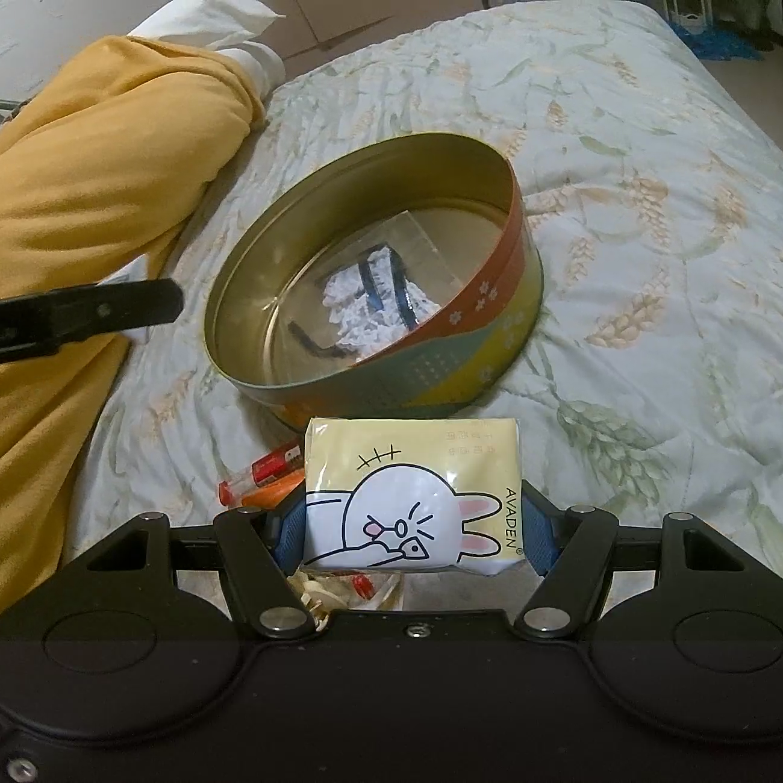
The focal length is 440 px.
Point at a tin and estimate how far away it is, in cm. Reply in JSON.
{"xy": [370, 283], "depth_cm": 30.8}
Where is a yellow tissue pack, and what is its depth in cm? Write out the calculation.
Pixel: (414, 492)
Endpoints: (306, 496), (521, 496)
Apparent size = 521 - 306 = 215 px
Physical size: about 6.1 cm
Distance = focal length * physical size / apparent size = 440 * 6.1 / 215 = 12.5 cm
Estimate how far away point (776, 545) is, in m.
0.150
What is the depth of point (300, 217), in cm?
32.8
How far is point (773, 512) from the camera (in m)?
0.156
